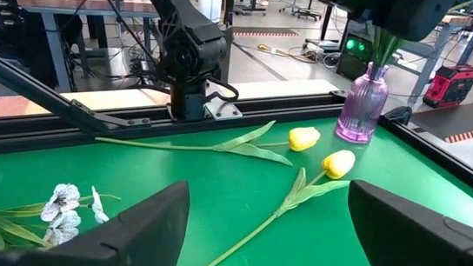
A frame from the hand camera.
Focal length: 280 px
Distance from the fingertips to the thin stem at (271, 219): two hundred twenty-four millimetres.
Moving straight along its axis, the tool tip reaches the level of the small purple vase at (366, 99) after three hundred sixty-seven millimetres.
Distance from the fingertips to the leaf at (223, 147): three hundred twenty-seven millimetres.
For the fingers to line up with the small purple vase at (366, 99), the hand should shift two hundred millimetres right.
